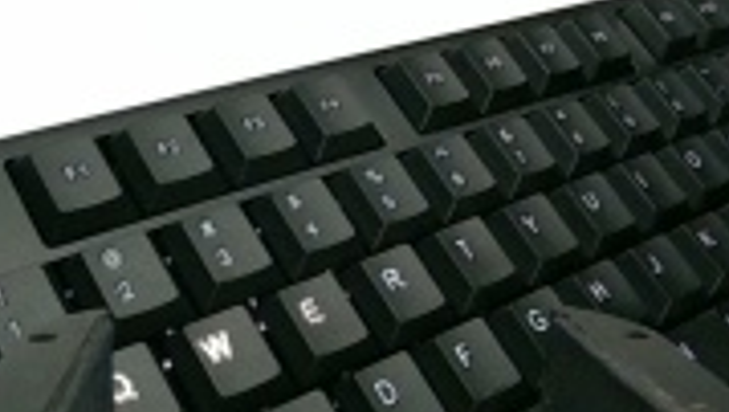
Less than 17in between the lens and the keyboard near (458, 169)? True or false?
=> true
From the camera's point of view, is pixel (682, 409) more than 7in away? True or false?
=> false
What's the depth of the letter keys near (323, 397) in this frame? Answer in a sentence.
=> The camera is 5.7in from the letter keys near (323, 397).
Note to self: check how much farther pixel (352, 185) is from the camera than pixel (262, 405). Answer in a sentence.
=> I'd say 1.3in.
